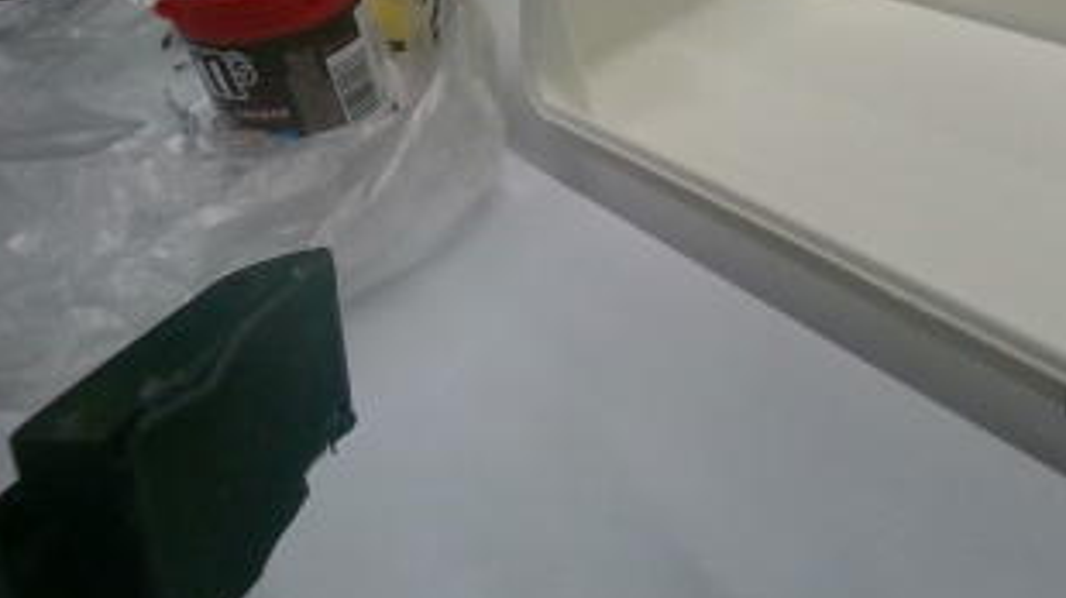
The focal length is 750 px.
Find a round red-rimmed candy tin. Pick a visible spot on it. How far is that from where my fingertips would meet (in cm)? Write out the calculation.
Where the fingertips would meet: pixel (700, 273), depth ≈ 11.2 cm
Round red-rimmed candy tin: pixel (266, 15), depth ≈ 24.4 cm
Forward = object depth - fingertip depth = 24.4 - 11.2 = 13.2 cm
Right of the fingertips ≈ -13.2 cm
Down from the fingertips ≈ -7.7 cm
Distance = √(forward² + right² + down²) = √(13.2² + (-13.2)² + (-7.7)²) = 20.2 cm
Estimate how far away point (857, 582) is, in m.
0.163
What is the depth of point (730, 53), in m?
0.334
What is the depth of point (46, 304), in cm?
20.2
